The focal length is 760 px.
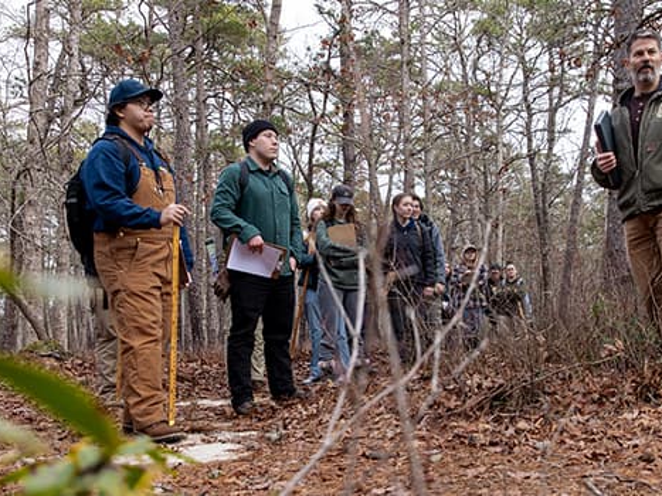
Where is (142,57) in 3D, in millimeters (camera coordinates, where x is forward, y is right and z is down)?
(10869, -2665, -2702)

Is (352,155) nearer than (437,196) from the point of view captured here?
Yes

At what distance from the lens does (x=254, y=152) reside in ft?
16.7

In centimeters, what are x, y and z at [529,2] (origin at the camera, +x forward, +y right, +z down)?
(1915, 507, -629)

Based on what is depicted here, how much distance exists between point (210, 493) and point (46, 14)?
10.7 meters

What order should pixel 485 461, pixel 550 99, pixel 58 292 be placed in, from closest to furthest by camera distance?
pixel 58 292
pixel 485 461
pixel 550 99

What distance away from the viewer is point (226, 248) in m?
5.08

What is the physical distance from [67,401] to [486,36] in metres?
21.8

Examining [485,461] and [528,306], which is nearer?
[485,461]

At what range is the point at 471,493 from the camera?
8.64 ft

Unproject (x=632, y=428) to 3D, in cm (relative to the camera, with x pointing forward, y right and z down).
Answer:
(330, 134, 80)

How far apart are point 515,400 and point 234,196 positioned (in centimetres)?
221

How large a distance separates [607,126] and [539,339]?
1.35m

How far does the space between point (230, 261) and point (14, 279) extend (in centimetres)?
441

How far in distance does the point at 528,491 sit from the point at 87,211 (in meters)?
2.94

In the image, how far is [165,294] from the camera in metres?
4.42

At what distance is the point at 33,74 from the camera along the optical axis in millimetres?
11434

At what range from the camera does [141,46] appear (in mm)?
16502

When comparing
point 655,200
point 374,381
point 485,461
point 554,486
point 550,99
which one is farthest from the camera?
point 550,99

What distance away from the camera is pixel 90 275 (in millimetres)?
5067

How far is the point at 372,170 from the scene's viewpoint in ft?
6.40

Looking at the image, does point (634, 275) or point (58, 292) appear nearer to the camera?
point (58, 292)

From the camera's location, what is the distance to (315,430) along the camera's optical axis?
166 inches
